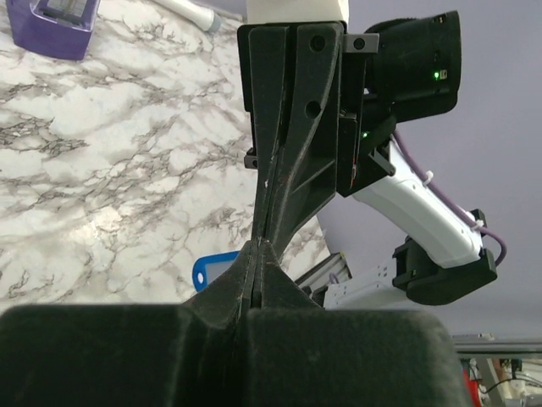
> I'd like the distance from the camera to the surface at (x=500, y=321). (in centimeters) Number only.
78.6
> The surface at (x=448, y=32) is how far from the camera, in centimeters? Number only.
22.7
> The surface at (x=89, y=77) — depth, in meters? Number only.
0.546
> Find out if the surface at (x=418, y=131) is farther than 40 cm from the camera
yep
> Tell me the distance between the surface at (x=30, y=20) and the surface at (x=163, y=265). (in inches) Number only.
15.7
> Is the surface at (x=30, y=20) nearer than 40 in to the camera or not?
yep
